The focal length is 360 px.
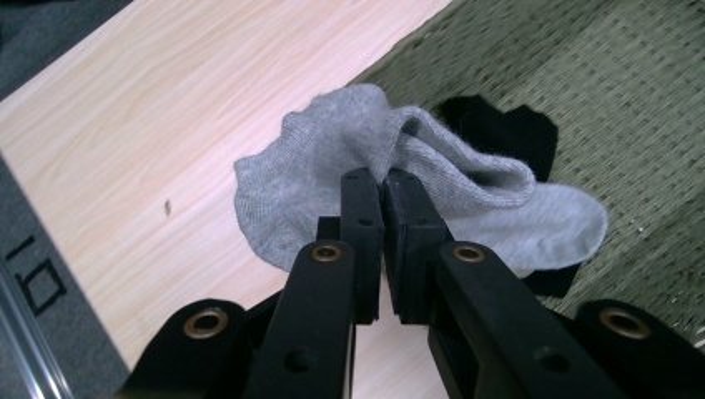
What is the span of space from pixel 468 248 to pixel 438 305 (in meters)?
0.015

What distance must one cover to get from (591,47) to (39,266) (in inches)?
53.69

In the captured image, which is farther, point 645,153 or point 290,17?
point 290,17

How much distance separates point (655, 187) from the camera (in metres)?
0.304

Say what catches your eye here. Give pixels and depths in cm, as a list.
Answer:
- black sock (499, 128): 29.1 cm
- light grey sock (561, 225): 26.1 cm

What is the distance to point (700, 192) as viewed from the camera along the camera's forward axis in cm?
30.0

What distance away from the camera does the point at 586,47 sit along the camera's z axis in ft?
1.085

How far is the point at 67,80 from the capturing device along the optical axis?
38.4 centimetres

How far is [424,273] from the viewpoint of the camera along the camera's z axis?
0.086 metres

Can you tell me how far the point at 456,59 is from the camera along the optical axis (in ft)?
0.986

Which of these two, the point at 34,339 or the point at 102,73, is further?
the point at 34,339

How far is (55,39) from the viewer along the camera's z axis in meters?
1.202

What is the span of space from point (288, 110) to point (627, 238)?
0.320 m

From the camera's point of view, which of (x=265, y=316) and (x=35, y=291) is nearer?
(x=265, y=316)

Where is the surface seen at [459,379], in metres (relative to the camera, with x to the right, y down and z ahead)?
(0.021, 0.035, 0.069)

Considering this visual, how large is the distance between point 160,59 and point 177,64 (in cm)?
2.0

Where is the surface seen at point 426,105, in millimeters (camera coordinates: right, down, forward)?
(69, -88, 337)

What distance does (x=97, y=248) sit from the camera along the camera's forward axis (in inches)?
13.68
